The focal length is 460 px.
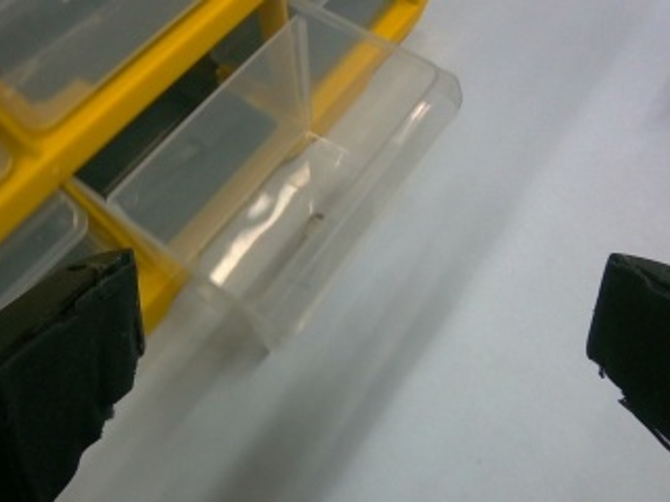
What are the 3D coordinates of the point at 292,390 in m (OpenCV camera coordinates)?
(-0.021, 0.069, 0.224)

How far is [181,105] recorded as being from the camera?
17.9cm

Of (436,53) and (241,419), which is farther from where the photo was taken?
(436,53)

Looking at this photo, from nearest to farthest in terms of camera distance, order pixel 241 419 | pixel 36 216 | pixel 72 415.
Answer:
pixel 72 415
pixel 36 216
pixel 241 419

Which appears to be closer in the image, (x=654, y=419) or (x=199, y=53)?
(x=654, y=419)

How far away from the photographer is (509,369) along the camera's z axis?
0.23 meters

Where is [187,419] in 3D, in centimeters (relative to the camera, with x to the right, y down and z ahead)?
(-7.2, 8.2, 21.9)

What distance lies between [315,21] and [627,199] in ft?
0.67

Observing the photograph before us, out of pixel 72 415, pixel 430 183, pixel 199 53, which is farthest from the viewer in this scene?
pixel 430 183

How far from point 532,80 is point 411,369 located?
212 millimetres

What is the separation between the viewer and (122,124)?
155 millimetres

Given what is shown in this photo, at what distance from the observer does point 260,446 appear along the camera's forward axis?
0.21 meters

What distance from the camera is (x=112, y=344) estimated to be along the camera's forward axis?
75 mm

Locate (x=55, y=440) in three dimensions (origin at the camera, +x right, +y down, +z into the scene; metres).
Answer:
(-0.039, 0.026, 0.062)

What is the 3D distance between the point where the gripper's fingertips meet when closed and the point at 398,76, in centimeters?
10.7

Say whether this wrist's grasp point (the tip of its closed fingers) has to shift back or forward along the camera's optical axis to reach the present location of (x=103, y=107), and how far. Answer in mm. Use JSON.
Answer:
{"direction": "forward", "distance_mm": 34}

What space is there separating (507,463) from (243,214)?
186mm

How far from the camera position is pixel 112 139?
16.4 centimetres

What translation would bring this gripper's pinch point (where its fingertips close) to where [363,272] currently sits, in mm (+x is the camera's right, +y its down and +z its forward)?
(9, 4, 136)

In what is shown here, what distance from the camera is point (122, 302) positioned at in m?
0.08

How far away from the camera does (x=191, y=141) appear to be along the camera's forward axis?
17.7cm

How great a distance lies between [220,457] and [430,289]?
0.440 feet

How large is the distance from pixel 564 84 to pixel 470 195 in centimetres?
11.1

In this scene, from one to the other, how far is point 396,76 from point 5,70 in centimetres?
13.4

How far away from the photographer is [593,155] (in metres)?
0.28

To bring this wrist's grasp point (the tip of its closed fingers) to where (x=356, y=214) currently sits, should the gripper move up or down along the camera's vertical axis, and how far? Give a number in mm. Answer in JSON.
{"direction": "up", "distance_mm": 20}

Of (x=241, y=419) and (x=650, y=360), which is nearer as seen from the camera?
(x=650, y=360)
